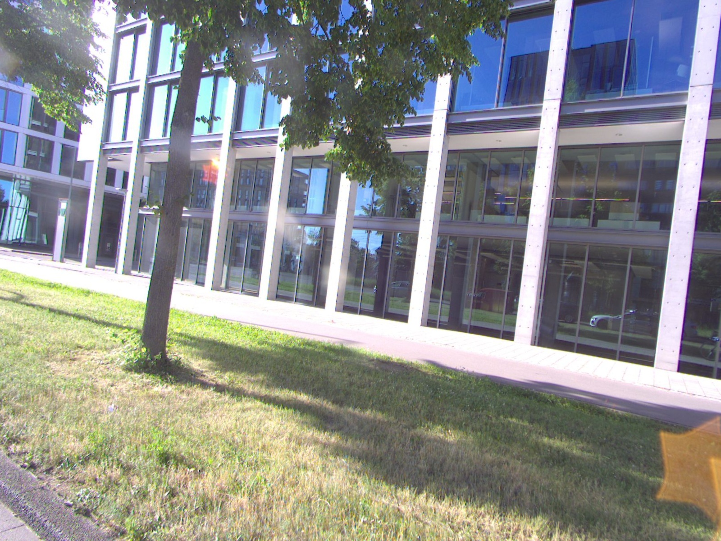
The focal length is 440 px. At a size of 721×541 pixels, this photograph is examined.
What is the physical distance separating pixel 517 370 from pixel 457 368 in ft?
4.84

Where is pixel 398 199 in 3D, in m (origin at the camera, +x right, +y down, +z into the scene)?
(1.58, -2.84, 18.47)

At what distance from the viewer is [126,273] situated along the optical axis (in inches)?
1037

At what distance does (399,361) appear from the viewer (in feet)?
28.5

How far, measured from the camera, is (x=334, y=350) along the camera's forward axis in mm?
9047

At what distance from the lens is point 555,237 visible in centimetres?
1467

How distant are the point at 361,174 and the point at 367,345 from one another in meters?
4.83

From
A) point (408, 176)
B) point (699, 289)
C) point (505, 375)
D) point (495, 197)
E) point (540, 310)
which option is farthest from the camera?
point (495, 197)

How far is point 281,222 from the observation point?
19790 millimetres

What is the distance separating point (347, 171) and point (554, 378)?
226 inches

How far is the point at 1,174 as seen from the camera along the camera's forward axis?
43130mm

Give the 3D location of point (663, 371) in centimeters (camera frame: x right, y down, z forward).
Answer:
(780, 250, 1095)

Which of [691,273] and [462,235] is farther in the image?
[462,235]

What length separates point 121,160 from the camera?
95.3ft

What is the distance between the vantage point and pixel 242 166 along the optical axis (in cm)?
2555

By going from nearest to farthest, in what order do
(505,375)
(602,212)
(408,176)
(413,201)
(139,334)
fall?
(408,176) → (139,334) → (505,375) → (602,212) → (413,201)

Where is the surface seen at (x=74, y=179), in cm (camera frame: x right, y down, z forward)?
(-2763, -844, 4507)

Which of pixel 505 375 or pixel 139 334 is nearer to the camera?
pixel 139 334

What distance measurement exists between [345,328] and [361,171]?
7.05 meters

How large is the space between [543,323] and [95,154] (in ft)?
91.2

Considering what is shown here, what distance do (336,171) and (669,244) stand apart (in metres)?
11.0

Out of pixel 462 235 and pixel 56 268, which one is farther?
pixel 56 268

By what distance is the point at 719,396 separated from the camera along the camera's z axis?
8.54 metres
